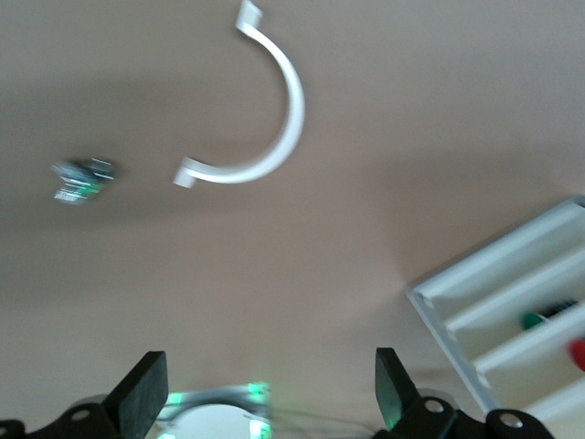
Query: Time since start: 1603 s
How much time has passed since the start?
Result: 1603 seconds have passed since the start.
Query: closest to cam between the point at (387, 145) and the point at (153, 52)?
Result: the point at (153, 52)
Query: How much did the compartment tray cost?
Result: Can't tell from the photo.
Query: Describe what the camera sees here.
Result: A plain beige-brown surface holds a white curved, C-shaped piece and a small shiny object that looks blurry. On the right is a pale tray split into long compartments, with a few small items in it. Dark gripper fingers reach in from the bottom corners, with a whitish object with green highlights between them.
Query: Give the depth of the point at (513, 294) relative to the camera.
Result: roughly 0.444 meters
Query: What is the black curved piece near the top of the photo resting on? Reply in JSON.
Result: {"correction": "the curved piece is white, not black", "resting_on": "a plain beige-brown surface"}
